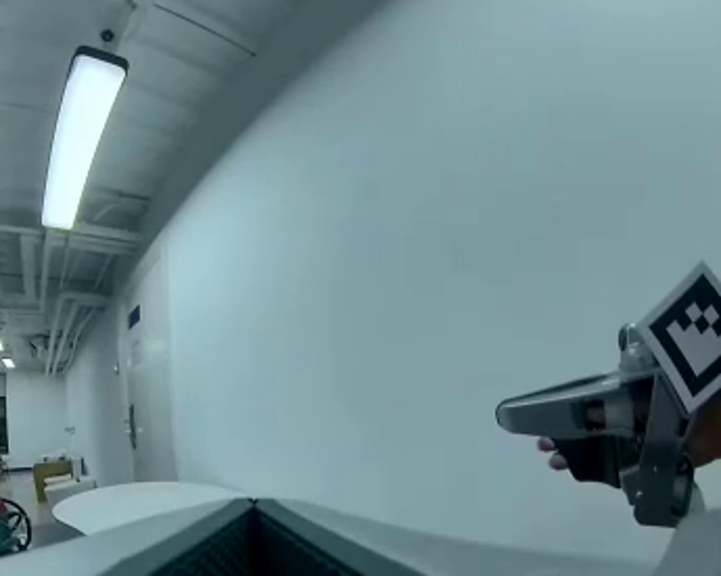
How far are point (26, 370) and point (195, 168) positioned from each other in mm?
3891

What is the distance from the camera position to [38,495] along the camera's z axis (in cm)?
203.6

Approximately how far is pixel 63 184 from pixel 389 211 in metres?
1.463

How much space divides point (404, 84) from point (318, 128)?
286 mm

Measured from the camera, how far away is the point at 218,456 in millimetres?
1013

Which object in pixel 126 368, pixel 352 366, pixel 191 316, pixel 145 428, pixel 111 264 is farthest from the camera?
pixel 111 264

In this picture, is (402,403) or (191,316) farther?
(191,316)

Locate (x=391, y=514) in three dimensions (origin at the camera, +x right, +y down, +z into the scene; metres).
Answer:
(0.102, 0.501, 0.630)

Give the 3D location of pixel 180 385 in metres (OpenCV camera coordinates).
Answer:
(-0.810, 0.442, 1.242)

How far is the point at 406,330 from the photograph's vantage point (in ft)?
2.317

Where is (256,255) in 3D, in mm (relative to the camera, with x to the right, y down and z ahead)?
(-344, -117, 1037)

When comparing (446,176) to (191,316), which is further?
(191,316)

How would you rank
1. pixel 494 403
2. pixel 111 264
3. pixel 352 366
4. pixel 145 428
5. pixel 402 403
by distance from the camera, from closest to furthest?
pixel 494 403
pixel 402 403
pixel 352 366
pixel 145 428
pixel 111 264

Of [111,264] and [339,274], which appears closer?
[339,274]

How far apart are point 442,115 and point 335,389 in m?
0.691

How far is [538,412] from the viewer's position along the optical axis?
242mm

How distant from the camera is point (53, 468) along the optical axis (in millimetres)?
2334

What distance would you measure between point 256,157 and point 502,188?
849mm

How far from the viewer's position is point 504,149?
0.635 meters

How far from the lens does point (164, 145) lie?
1.477 meters

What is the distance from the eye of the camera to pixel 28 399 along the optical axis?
236.3 centimetres

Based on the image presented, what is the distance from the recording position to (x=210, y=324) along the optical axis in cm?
114.9

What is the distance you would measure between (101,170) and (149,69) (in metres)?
0.737
